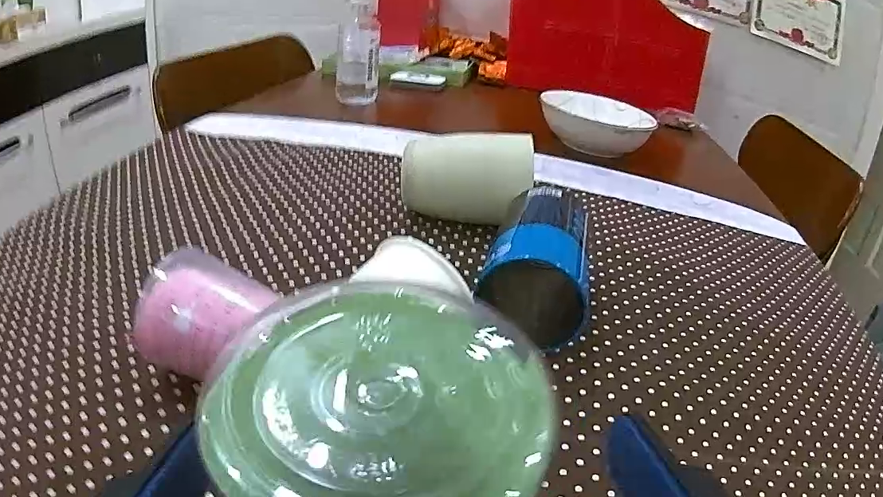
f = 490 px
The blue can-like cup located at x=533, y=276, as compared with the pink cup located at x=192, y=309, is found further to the right in the image.
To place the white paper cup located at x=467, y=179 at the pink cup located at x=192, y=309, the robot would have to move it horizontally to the left in the image.
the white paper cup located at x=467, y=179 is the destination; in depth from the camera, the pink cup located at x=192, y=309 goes farther
